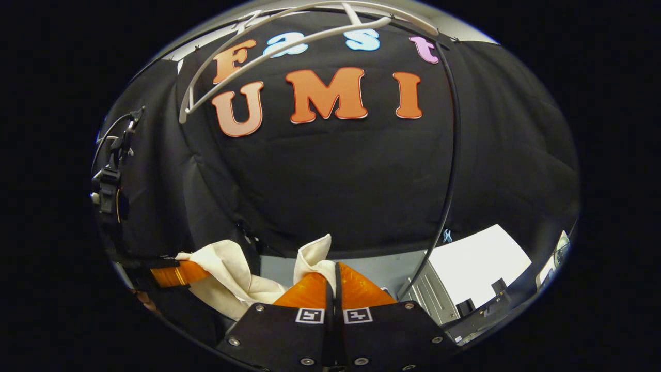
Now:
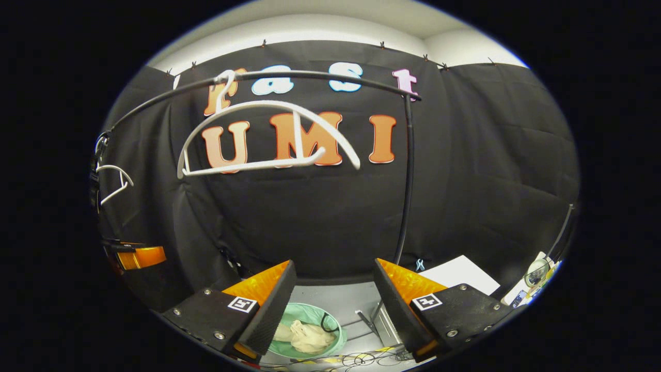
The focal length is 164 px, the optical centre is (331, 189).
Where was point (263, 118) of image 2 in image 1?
[278, 77]
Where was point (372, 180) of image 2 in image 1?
[400, 136]
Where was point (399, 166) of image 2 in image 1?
[427, 123]
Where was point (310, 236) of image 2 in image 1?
[335, 201]
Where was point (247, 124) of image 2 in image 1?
[260, 83]
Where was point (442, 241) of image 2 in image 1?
[468, 211]
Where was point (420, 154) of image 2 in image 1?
[447, 113]
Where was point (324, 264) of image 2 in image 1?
[349, 233]
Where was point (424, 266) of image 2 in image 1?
[452, 238]
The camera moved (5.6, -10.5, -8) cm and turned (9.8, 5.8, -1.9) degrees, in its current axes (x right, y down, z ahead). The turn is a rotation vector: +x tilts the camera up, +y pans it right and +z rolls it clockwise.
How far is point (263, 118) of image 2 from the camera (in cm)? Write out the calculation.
In image 1: (278, 77)
Lens distortion: too large to triangulate
Estimated depth ≈ 75.2 cm
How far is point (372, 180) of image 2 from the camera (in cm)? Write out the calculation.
In image 1: (400, 136)
Lens distortion: too large to triangulate
Estimated depth ≈ 96.0 cm
